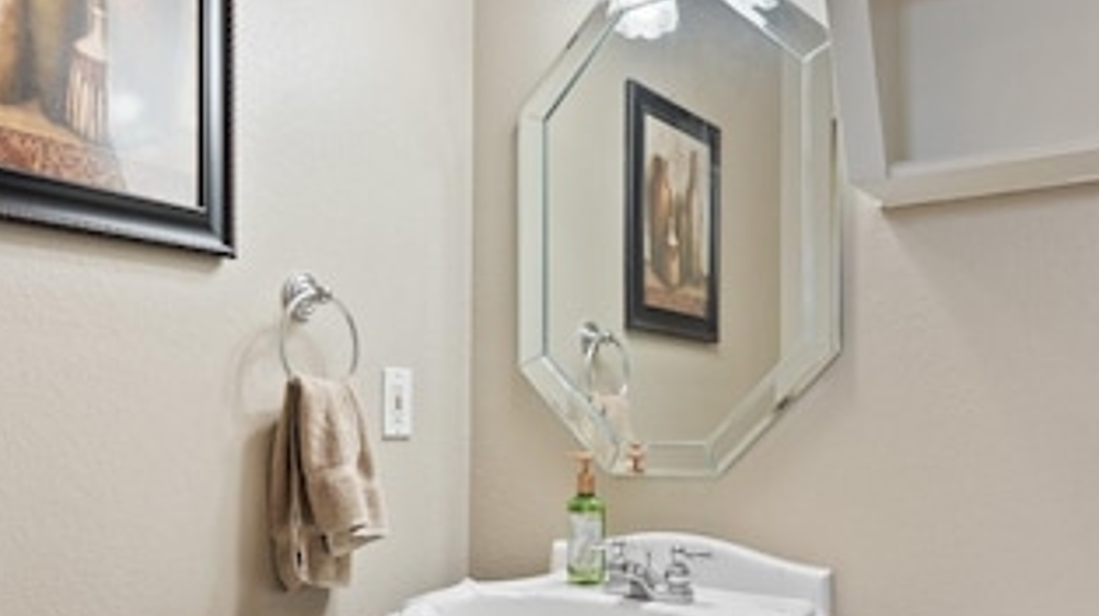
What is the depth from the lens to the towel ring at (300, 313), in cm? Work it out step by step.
Edge pixels: (291, 274), (291, 372)
Real span across the view ~ 15.0 cm
Span in the image = 372 - 274 = 98 px
Focal length ~ 1050 px
Distance = focal length * real span / span in the image = 1050 * 15.0 / 98 = 160.7 cm
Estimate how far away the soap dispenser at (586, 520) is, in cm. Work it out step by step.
Edge pixels: (586, 455), (586, 585)
Real span across the view ~ 21.1 cm
Span in the image = 585 - 455 = 130 px
Distance = focal length * real span / span in the image = 1050 * 21.1 / 130 = 170.4 cm
